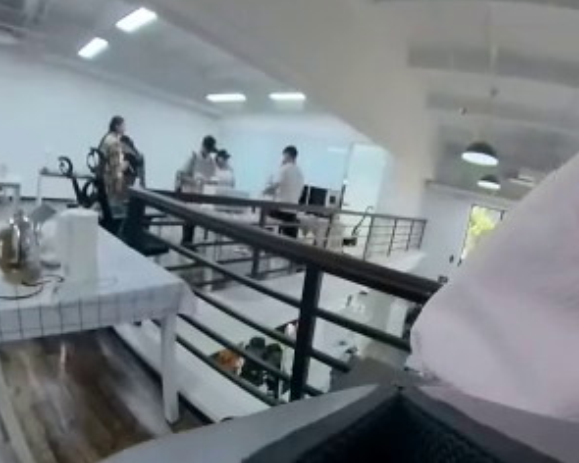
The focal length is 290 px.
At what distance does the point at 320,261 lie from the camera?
1075 mm

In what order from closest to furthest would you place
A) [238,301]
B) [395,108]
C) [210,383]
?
[210,383], [238,301], [395,108]

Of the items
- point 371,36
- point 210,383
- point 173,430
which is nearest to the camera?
point 173,430

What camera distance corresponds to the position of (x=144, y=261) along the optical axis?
1451 millimetres

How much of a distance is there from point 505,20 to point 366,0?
66.76 inches

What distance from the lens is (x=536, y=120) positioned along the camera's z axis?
3706 millimetres

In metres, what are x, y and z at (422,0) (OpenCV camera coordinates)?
(1.326, -2.734, 2.697)

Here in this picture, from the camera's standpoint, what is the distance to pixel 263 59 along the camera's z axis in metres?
2.366

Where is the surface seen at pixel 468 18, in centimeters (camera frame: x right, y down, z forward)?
(193.5, -266.6, 268.3)

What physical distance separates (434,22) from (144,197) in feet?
12.369

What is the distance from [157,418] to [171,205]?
43.02 inches

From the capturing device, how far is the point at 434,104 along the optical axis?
16.323 feet

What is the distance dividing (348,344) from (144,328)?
412.1 centimetres

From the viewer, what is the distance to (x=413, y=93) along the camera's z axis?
4.751 meters

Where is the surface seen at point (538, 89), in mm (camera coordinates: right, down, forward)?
(3545, -2275, 3132)

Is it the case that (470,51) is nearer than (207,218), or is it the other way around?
(207,218)

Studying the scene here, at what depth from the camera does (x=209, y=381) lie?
164.6 centimetres

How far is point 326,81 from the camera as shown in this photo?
9.939ft

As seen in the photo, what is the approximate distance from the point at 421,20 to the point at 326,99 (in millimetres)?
1737

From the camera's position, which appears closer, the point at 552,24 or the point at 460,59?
the point at 552,24

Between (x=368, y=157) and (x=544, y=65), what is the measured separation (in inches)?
128.18

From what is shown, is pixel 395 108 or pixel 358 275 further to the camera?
pixel 395 108

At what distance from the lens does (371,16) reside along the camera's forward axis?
10.544ft
